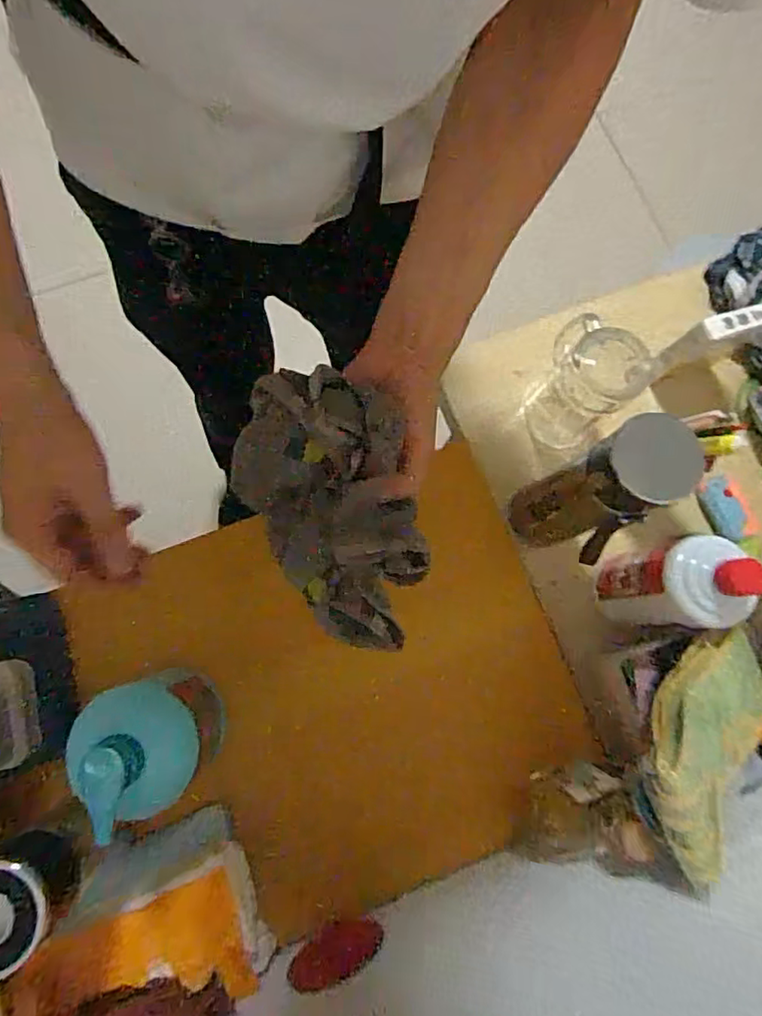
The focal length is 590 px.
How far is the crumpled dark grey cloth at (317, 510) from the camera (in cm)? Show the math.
Opposite edges: (317, 366), (375, 650)
Actual size ≈ 20.0 cm
Apparent size = √((375 - 317)² + (650 - 366)²) = 290 px
Depth = focal length · actual size / apparent size = 590 · 20.0 / 290 = 40.7 cm
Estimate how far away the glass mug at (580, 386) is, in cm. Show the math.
Opposite edges: (641, 340), (534, 448)
Actual size ≈ 15.8 cm
Apparent size = √((641 - 534)² + (448 - 340)²) = 152 px
Depth = focal length · actual size / apparent size = 590 · 15.8 / 152 = 61.3 cm
